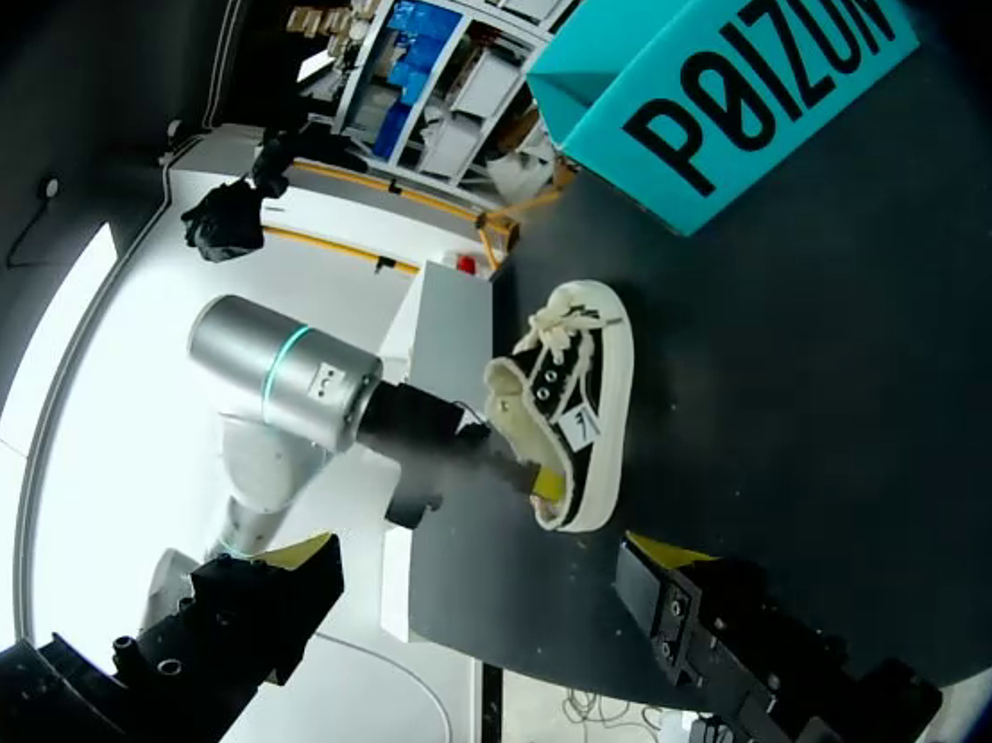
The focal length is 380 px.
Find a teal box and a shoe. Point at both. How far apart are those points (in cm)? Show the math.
Teal box: pixel (704, 119), depth ≈ 18.2 cm
Shoe: pixel (561, 391), depth ≈ 32.3 cm
Difference in the image plane ≈ 22.3 cm
Depth difference = 32.3 − 18.2 = 14.1 cm
Straight-line distance = √(difference in the image plane² + depth difference²) = √(22.3² + 14.1²) = 26.4 cm
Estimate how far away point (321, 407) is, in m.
0.29
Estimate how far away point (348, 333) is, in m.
1.91
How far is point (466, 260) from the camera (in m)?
2.36
